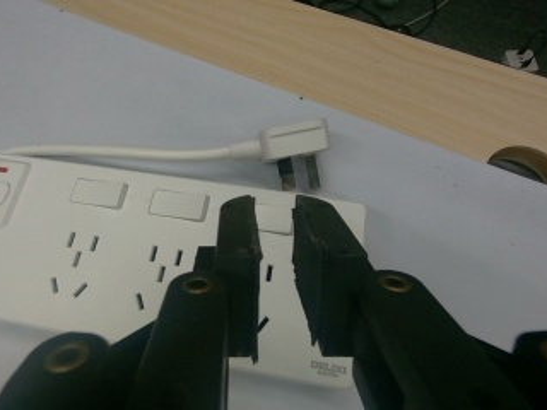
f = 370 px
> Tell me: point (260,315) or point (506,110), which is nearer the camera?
Point (260,315)
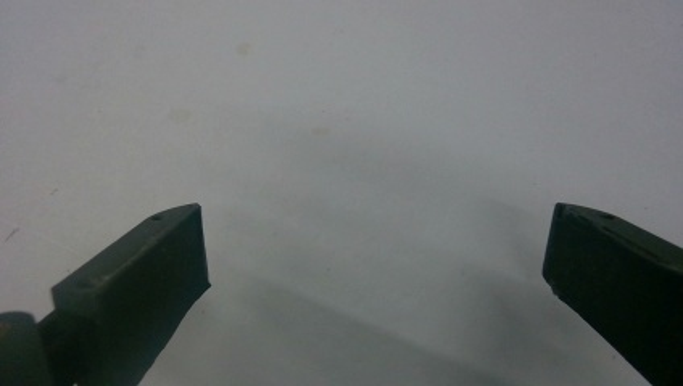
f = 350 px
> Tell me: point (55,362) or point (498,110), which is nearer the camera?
Point (55,362)
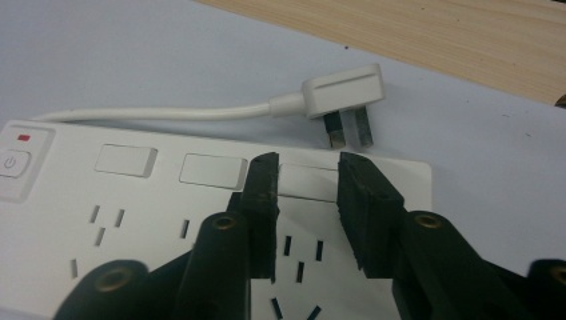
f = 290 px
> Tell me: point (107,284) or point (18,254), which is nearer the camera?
Point (107,284)
